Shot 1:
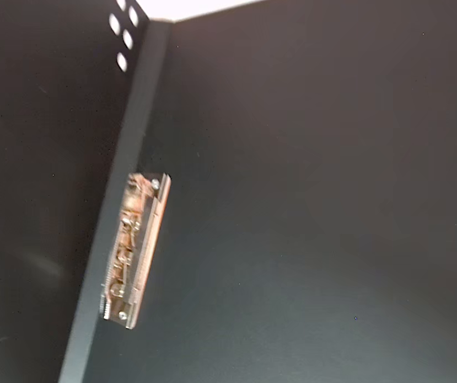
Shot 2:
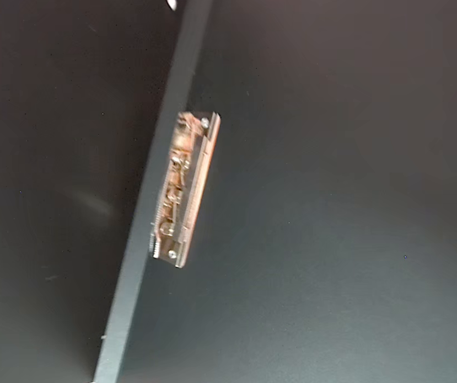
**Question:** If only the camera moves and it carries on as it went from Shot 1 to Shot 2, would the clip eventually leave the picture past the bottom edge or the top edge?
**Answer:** The top edge

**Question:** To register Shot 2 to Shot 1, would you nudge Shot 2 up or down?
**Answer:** Down

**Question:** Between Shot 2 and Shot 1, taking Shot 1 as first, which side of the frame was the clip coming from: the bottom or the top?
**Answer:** The bottom

